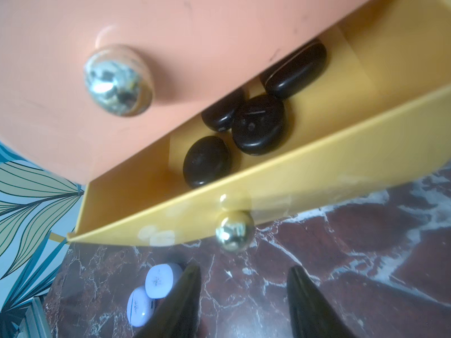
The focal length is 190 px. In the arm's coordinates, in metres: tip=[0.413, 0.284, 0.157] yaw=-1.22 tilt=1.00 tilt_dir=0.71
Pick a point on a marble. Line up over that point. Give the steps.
Marble: pixel (407, 254)
Going straight down, the gripper lands at: (305, 269)
Error right in the image ≈ 0.092 m
Error up in the image ≈ 0.013 m
Image right, in the arm's axes = (cos(yaw), sin(yaw)) = (cos(-1.22), sin(-1.22)) = (0.344, -0.939)
Image up, in the arm's axes = (-sin(yaw), cos(yaw)) = (0.939, 0.344)
Move = error right × image right + error up × image up = 0.092 × (0.344, -0.939) + 0.013 × (0.939, 0.344) = (0.044, -0.082) m
Target = tip + move = (0.413, 0.284) + (0.044, -0.082) = (0.457, 0.202) m
Length of the move = √(0.044² + (-0.082)²) = 0.093 m
Already lined up (within 0.02 m)? 0.093 ≥ 0.02, so no
